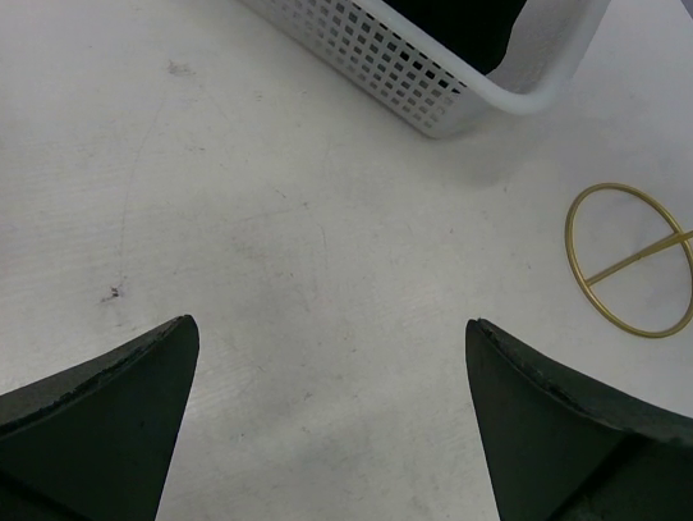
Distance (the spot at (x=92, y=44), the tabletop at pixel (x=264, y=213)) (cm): 16.8
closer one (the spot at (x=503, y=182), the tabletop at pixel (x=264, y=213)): tabletop at pixel (x=264, y=213)
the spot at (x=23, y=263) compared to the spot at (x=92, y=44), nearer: spot at (x=23, y=263)
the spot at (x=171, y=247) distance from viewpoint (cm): 31.9
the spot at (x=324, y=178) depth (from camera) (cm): 37.0
